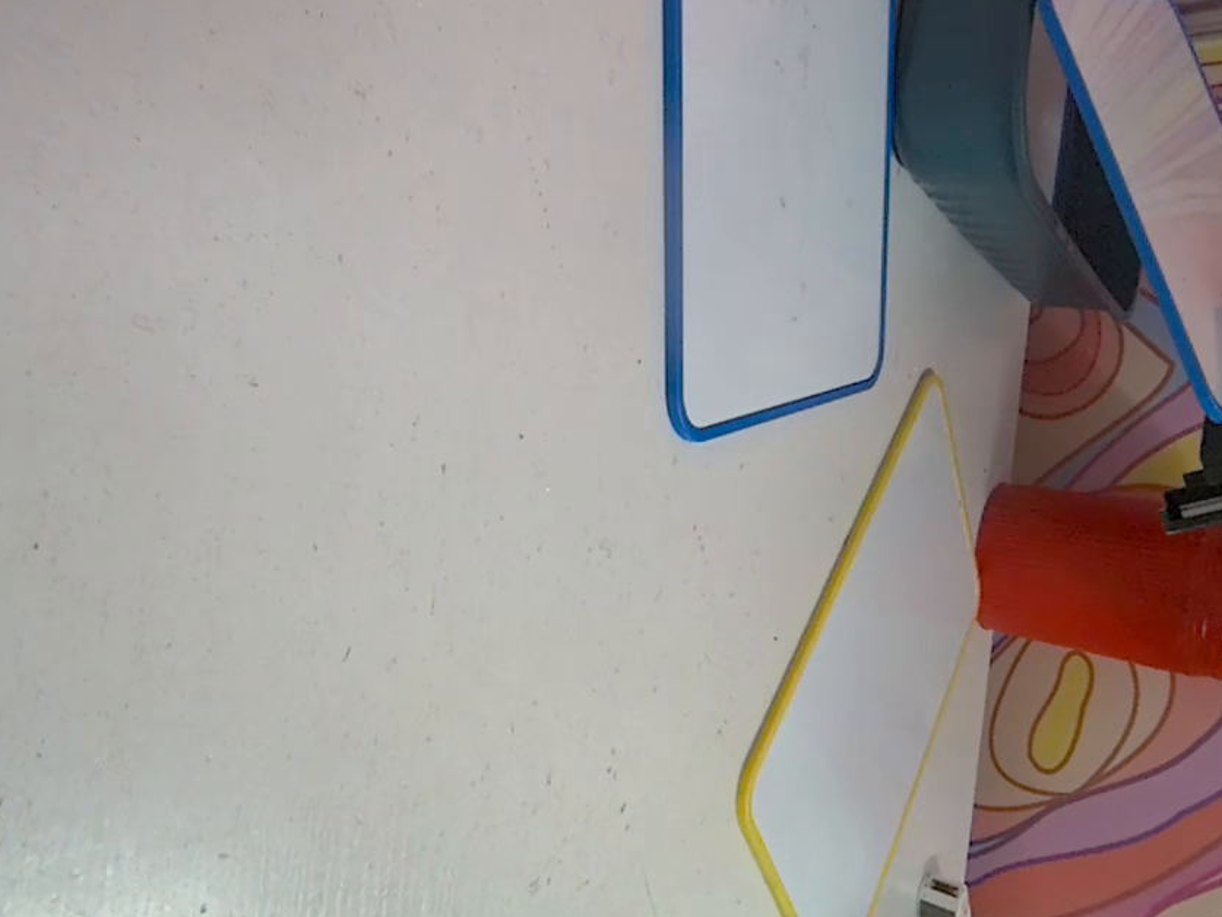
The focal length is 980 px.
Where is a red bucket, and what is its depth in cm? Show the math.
Position in the image: (1104, 584)
Endpoints: (1093, 653), (1128, 489)
Apparent size = √((1128 − 1093)² + (653 − 489)²) = 168 px
Real size ≈ 10.9 cm
Depth = focal length × real size ÷ apparent size = 980 × 10.9 ÷ 168 = 63.6 cm
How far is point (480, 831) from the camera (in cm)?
32.0
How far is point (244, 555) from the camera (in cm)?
24.4
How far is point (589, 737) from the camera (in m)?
0.363
